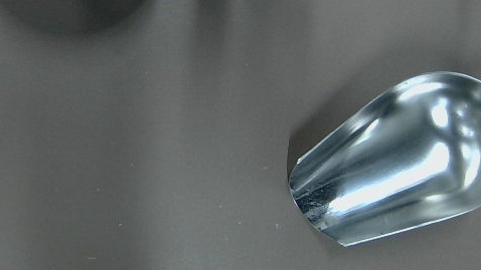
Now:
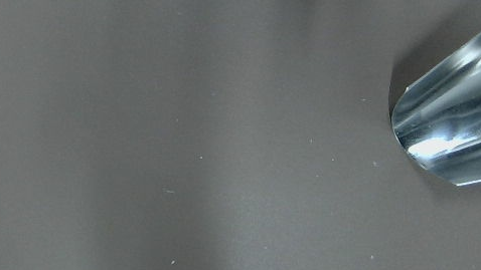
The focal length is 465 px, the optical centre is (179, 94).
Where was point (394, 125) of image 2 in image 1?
[292, 190]
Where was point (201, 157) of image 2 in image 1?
[121, 224]
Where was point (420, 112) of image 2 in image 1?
[313, 178]
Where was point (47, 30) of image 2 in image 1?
out of view
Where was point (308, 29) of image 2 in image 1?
[215, 105]
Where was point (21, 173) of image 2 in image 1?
out of view
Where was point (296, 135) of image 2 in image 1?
[207, 200]
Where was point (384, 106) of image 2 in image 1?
[283, 173]
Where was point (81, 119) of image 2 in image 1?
[4, 191]
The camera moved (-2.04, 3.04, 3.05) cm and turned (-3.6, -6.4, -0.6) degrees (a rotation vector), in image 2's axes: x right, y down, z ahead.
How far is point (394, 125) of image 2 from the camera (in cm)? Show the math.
Match in image 1: (292, 190)
Lens distortion: small
Corrected for the turn = (292, 190) rotated by (3.6, 6.4, 0.6) degrees = (346, 164)
Parallax in x = 346 − 394 = -48 px
Pixels from centre = 346 − 179 = 167 px
Depth = (focal length × move right − pixels from centre × move ahead) / parallax = (465 × (-2.04) − 167 × 3.05) / (-48) = (-948.6 − 509.35) / (-48) = -1457.95 / (-48) = 30.4 cm
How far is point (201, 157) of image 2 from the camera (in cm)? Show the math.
Match in image 1: (121, 224)
Lens distortion: small
Corrected for the turn = (121, 224) rotated by (3.6, 6.4, 0.6) degrees = (173, 192)
Parallax in y = 192 − 157 = 35 px
Pixels from centre = 192 − 94 = 98 px
Depth = (focal length × move down − pixels from centre × move ahead) / parallax = (465 × 3.04 − 98 × 3.05) / 35 = (1413.6 − 298.9) / 35 = 1114.7 / 35 = 31.8 cm
